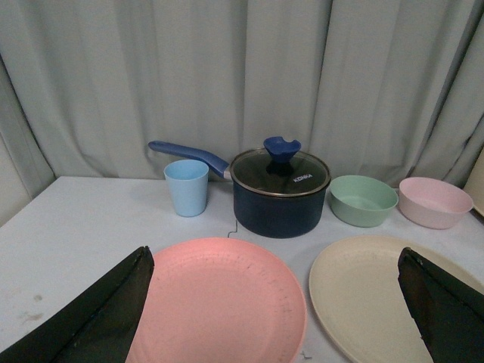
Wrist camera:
How far should the end effector advance along its axis to be level with the pink plate at <225, 302>? Tell me briefly.
It's 188 mm.
teleop check: sideways distance from claw to the cream-beige plate at <357, 296>? Tell me briefly.
From here, 143 mm to the right.
By how much, and which way, is the pink plate at <225, 302> off to the side of the gripper? Tell me briefly.
It's 30 mm to the left.
